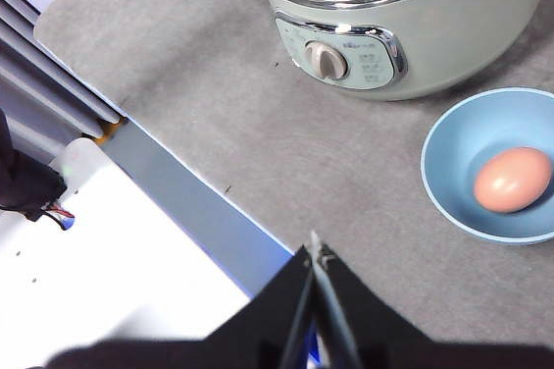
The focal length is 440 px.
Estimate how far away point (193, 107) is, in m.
0.521
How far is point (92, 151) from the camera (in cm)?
55.0
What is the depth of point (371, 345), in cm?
7.3
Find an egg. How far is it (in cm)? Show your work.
Location: (516, 176)
Edges: (499, 154), (528, 206)
Size in pixels = sqrt((528 - 499)**2 + (206 - 154)**2) = 60 px
True size ~ 4.2 cm
Distance from the camera = focal length * true size / size in pixels = 440 * 4.2 / 60 = 30.8 cm
